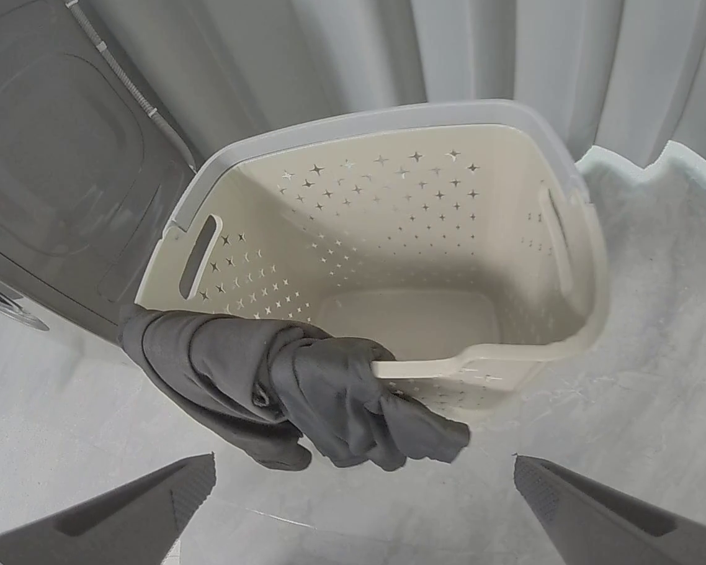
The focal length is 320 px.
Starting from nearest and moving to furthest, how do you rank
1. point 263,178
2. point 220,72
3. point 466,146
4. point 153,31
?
point 466,146
point 263,178
point 153,31
point 220,72

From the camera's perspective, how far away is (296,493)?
46.6cm

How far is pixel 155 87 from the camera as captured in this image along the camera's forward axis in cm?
55.4

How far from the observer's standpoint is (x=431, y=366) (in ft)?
0.666

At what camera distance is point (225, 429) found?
28.9 centimetres

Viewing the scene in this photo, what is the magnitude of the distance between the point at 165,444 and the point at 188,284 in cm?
45.5

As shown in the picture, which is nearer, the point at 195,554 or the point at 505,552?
the point at 505,552

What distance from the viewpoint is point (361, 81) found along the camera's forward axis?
0.581 m

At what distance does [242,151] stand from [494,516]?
600 mm

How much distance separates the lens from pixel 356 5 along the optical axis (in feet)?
1.437

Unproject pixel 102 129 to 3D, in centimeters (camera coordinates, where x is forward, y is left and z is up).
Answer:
(42.0, 41.1, 25.5)

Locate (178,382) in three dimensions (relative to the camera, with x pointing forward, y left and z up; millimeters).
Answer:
(240, 145, -82)

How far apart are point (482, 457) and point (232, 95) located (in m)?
0.868

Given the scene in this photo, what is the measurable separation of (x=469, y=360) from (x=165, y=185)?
62.0cm

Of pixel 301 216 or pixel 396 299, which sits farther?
pixel 396 299

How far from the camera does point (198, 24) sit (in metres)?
0.507

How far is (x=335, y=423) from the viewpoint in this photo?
0.240m

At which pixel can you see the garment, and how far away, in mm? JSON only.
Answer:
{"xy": [257, 380], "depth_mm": 221}
